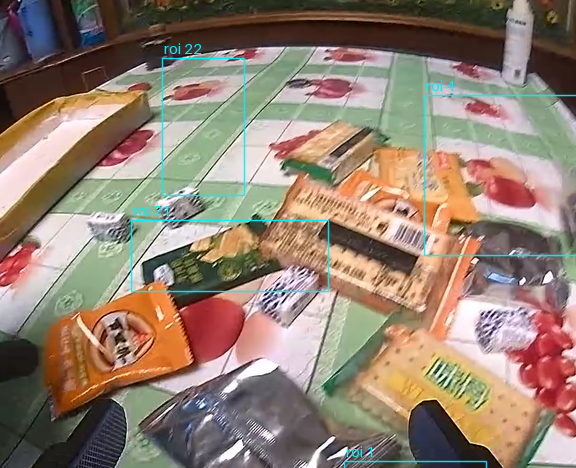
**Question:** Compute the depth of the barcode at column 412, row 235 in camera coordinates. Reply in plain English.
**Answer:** About 22.2 cm.

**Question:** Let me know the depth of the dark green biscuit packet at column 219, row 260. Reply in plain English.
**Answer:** Around 25.1 cm.

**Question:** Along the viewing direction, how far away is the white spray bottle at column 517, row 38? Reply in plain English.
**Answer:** That's 51.4 cm.

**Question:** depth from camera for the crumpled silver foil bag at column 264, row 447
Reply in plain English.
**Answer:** That's 14.0 cm.

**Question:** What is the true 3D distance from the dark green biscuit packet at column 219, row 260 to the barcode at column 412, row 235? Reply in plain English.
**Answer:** That's roughly 12.0 cm.

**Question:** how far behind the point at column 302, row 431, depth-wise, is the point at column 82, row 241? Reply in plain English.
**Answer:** About 15.4 cm.

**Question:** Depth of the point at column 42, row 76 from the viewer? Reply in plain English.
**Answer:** That's 138.2 cm.

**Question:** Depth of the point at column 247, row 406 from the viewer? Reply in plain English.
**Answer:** Somewhere near 15.6 cm.

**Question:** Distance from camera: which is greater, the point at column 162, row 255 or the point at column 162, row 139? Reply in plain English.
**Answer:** The point at column 162, row 139 is more distant.

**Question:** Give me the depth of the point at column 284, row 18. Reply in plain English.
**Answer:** I'd say 124.7 cm.

